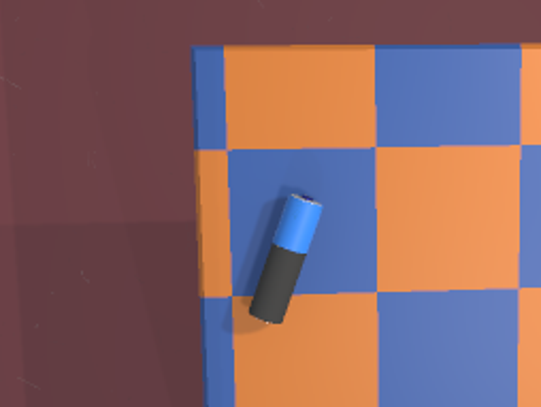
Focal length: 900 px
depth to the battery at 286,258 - 35 centimeters.
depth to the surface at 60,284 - 101 centimeters.
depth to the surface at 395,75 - 36 centimeters.
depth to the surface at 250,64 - 36 centimeters.
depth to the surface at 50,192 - 101 centimeters.
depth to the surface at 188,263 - 101 centimeters.
